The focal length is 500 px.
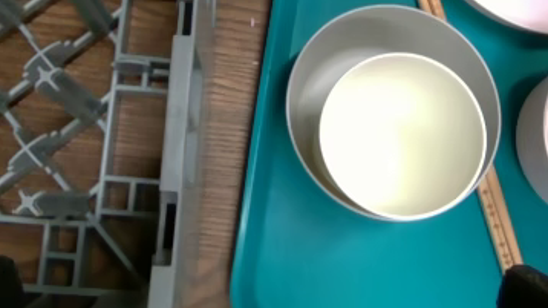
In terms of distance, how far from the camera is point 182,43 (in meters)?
0.206

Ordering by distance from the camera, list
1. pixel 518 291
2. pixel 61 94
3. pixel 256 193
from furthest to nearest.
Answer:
pixel 256 193
pixel 61 94
pixel 518 291

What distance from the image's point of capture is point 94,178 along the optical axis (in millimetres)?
293

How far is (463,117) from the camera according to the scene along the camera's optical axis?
23.1cm

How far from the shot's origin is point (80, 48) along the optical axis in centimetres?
29.1

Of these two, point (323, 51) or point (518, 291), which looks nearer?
point (518, 291)

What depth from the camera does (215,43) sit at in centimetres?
30.5

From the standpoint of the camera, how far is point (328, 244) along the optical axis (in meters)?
0.307

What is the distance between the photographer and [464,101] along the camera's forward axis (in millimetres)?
230

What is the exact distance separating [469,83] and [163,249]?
0.636 feet

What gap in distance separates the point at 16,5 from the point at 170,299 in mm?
189

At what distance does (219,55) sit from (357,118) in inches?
4.75

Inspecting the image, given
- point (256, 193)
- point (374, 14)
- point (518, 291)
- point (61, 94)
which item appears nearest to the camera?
point (518, 291)

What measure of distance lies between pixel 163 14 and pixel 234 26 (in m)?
0.046

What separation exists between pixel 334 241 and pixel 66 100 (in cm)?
17.3

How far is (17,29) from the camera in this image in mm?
294

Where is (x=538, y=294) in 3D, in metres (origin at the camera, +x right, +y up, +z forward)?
(0.044, -0.023, 0.086)

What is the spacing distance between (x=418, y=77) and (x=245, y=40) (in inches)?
4.97

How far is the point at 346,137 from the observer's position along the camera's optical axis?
0.225 metres

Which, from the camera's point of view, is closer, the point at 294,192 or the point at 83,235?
the point at 83,235

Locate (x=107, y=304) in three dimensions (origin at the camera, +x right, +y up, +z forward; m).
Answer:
(-0.088, -0.078, 0.267)

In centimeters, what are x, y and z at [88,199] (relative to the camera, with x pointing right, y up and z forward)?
(-10.3, -2.5, 27.6)

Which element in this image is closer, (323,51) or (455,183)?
(455,183)
